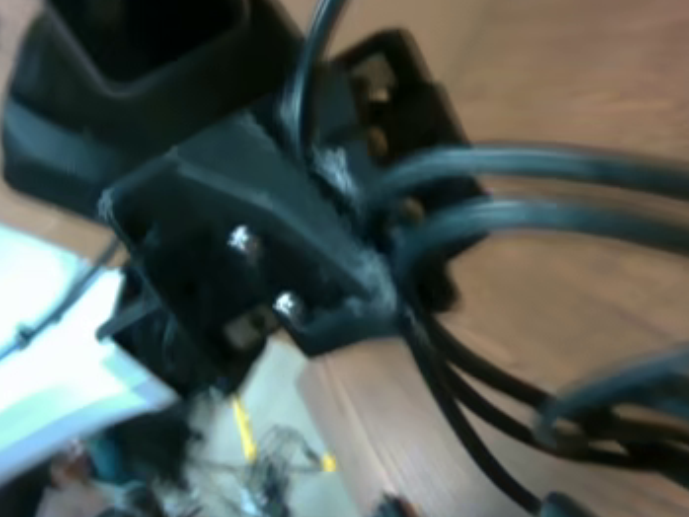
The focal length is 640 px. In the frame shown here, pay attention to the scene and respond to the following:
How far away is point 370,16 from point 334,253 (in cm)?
93.5

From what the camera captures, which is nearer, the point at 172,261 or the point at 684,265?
the point at 172,261

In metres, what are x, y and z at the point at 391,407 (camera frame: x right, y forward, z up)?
(0.060, 0.796, -0.187)

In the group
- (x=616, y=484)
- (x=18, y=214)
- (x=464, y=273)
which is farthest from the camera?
(x=18, y=214)

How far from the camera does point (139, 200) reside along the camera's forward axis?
169 millimetres

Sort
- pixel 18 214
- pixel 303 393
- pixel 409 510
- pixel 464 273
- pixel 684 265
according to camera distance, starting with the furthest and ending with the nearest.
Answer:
pixel 303 393, pixel 18 214, pixel 464 273, pixel 409 510, pixel 684 265

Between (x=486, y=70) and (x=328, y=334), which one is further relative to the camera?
(x=486, y=70)

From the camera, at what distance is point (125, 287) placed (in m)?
0.31

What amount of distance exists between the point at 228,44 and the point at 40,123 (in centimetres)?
9.7

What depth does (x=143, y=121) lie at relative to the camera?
0.18 meters

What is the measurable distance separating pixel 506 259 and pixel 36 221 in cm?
65.3

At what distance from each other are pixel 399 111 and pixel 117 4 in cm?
7.9

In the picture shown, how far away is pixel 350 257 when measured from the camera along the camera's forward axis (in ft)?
0.42

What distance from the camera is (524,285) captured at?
672 millimetres

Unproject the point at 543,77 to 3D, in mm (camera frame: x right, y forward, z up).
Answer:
(252, 811, 227)

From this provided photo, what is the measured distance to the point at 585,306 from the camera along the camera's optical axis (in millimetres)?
581

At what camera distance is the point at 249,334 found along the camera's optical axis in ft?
0.66

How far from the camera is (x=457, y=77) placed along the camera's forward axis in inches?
40.83

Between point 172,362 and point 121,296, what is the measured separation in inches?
1.54

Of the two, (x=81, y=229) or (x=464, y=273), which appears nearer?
(x=464, y=273)

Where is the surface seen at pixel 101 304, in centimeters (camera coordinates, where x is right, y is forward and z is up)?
(-11.7, 31.2, -2.3)

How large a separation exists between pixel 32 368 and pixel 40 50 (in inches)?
6.63

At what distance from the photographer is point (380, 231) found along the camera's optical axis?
0.12 metres
